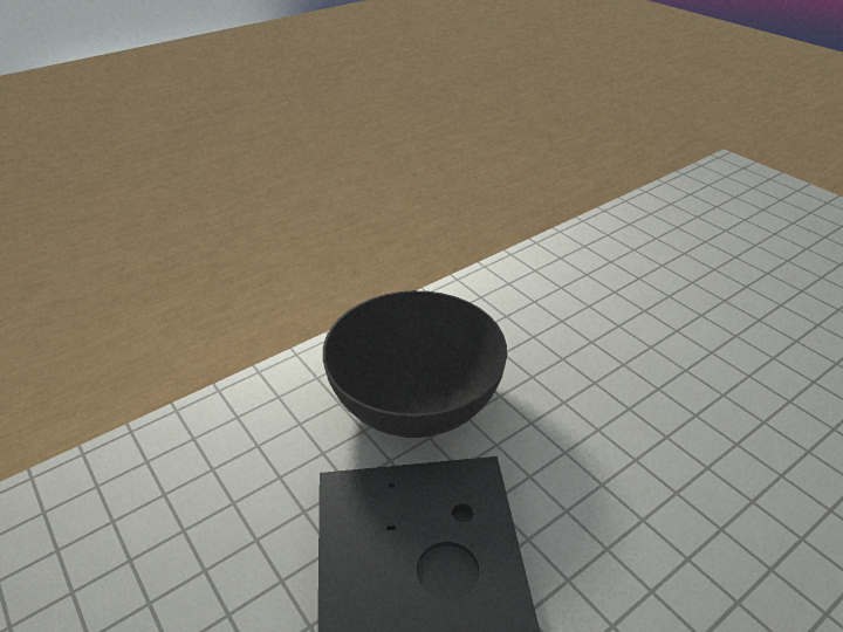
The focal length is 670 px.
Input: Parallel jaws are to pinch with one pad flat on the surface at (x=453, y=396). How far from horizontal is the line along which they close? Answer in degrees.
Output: 75°
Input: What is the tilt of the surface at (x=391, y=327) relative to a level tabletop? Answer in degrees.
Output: 62°
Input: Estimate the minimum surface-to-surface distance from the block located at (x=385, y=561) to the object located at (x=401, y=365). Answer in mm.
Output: 26mm
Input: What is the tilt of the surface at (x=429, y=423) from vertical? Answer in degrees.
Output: 11°
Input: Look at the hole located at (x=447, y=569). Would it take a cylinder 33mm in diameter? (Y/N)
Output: Y
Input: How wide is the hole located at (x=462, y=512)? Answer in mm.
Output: 20mm
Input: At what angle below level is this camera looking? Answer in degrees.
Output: 40°
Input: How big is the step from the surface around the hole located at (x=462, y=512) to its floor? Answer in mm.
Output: 12mm
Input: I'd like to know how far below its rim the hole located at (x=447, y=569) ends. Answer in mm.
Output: 7mm
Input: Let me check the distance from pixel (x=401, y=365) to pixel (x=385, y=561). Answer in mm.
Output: 259mm
